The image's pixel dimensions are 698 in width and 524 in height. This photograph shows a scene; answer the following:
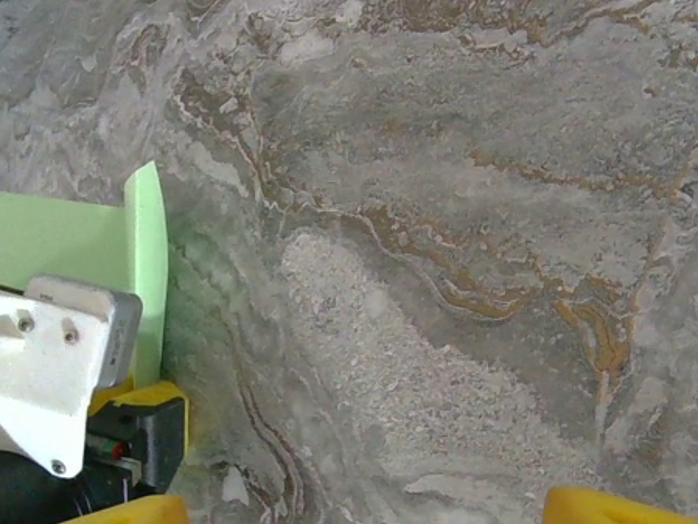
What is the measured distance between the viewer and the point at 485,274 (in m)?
0.217

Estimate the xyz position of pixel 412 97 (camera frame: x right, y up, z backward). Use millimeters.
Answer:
(26, 67, -251)

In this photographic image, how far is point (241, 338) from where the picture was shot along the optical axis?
0.310 meters

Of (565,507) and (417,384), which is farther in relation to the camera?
(417,384)

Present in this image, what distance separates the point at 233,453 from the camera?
0.994 ft

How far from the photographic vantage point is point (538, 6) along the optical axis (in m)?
0.216

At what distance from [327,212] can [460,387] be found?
10.4 cm

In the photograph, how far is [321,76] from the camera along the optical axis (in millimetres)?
292

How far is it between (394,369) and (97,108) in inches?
13.62

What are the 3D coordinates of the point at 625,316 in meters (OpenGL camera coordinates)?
(0.084, -0.017, -0.181)

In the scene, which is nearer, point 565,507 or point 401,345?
point 565,507

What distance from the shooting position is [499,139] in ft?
0.724

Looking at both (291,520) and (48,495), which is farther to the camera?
(291,520)

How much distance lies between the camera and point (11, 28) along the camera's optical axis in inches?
25.82

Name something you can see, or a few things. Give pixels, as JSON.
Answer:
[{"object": "paper", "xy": [45, 237]}]

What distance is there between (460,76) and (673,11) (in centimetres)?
7.6

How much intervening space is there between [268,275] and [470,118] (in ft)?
0.415

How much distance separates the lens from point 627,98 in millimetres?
190
